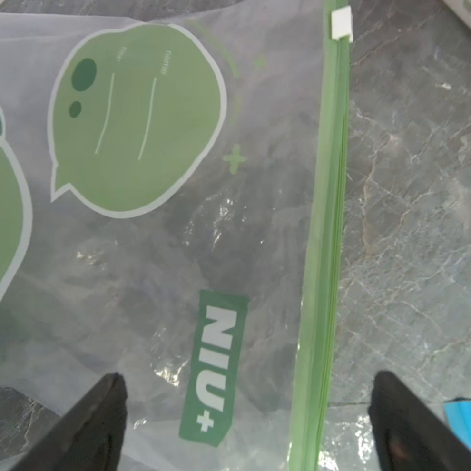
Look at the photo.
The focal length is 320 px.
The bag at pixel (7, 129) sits 9 in from the gripper's fingertips.
